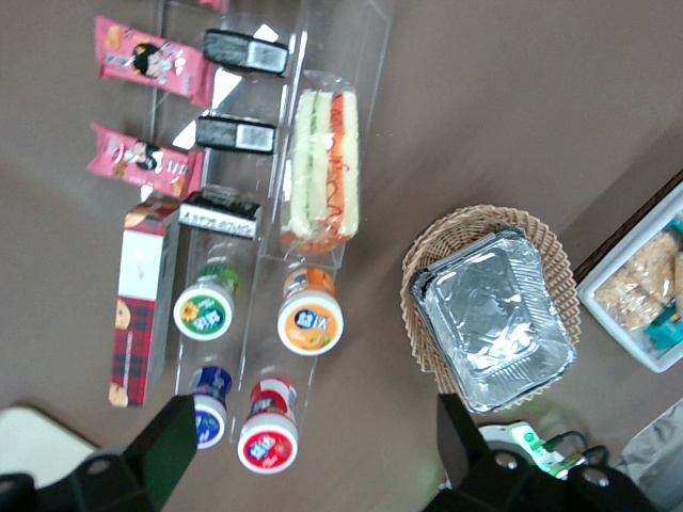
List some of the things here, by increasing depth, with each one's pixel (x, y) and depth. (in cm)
1. packaged sandwich: [320, 207], 29.7 cm
2. black small box: [209, 209], 39.1 cm
3. pink snack package: [124, 52], 41.0 cm
4. red plaid cookie box: [152, 228], 42.2 cm
5. pink snack package: [127, 158], 44.1 cm
6. clear plastic organizer: [348, 40], 48.5 cm
7. round wicker basket: [459, 228], 55.5 cm
8. bagged bread: [652, 266], 57.0 cm
9. bagged bread: [622, 294], 58.5 cm

